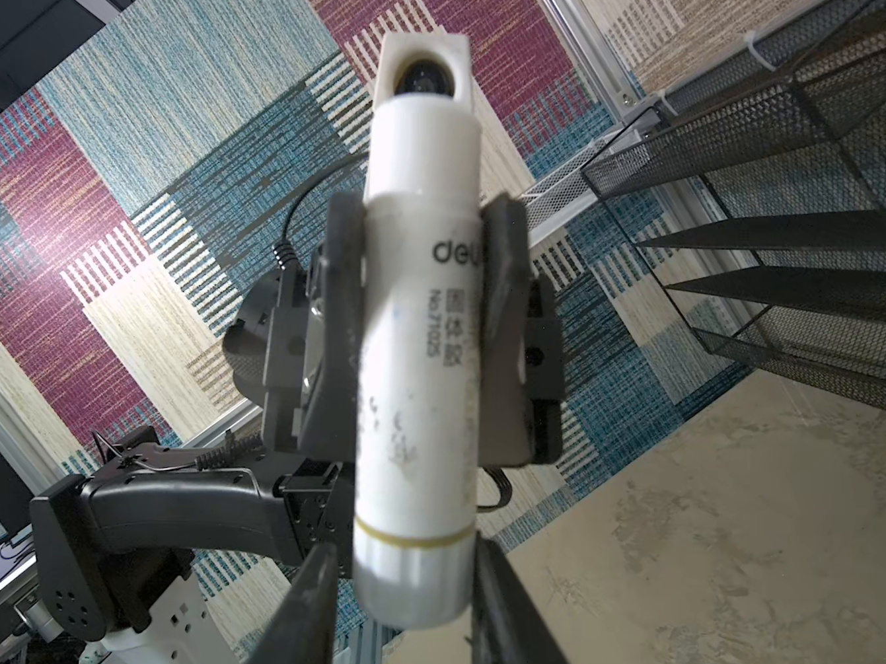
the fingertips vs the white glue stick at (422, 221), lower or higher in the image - Lower.
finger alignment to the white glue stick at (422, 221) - 0 centimeters to the right; 7 centimeters up.
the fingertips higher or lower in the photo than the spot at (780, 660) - Higher.
